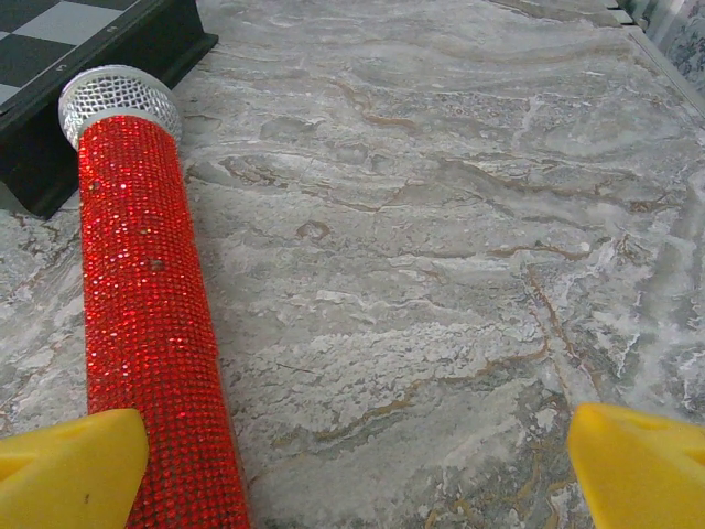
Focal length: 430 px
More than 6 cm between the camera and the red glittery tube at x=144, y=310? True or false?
True
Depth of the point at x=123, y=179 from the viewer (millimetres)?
Roughly 162 mm from the viewpoint.
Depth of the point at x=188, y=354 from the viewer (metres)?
I'd estimate 0.132 m.
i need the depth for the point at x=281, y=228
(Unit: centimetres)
Maybe 19.8 cm.
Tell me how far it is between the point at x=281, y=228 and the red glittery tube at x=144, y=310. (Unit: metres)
Approximately 0.077 m.
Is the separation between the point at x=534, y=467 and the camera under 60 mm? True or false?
False
